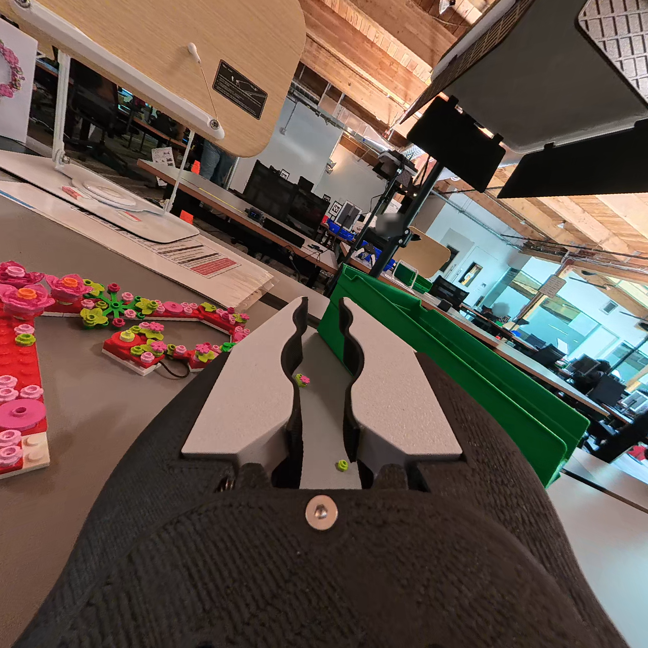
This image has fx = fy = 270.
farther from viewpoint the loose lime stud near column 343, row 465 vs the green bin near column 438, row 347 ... The green bin
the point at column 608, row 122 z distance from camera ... 0.325 meters
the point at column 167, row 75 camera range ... 0.350 meters
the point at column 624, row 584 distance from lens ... 0.280 meters
